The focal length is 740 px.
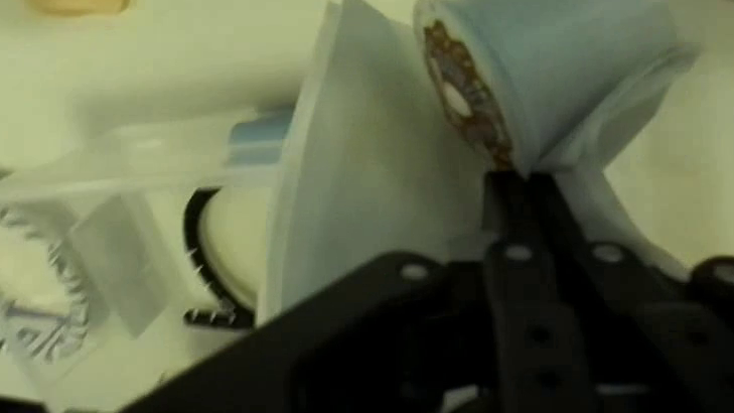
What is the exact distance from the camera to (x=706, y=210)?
0.359 m

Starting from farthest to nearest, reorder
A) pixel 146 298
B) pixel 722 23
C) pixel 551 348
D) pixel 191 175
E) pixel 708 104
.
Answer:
1. pixel 146 298
2. pixel 191 175
3. pixel 708 104
4. pixel 722 23
5. pixel 551 348

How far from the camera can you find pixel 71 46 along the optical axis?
42.4 cm

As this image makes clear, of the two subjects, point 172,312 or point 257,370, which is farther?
point 172,312

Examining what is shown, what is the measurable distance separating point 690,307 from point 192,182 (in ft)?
1.211

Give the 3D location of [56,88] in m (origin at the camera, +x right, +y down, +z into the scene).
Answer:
(-0.186, -0.072, 0.444)

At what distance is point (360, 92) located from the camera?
17.8cm

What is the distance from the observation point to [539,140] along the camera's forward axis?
0.158 m

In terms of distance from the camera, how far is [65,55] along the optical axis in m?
0.429

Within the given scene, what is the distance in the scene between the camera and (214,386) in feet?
0.316

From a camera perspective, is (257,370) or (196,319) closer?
(257,370)

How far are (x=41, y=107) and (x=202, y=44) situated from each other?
12.9 cm

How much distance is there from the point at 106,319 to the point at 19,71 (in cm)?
17.4

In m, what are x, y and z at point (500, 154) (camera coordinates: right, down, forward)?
(0.031, -0.012, 0.168)

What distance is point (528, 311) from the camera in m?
0.104

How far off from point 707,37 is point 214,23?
24.1cm

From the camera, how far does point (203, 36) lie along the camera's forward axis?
1.292ft

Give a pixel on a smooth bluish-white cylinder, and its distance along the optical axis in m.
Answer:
(581, 57), 0.157 m
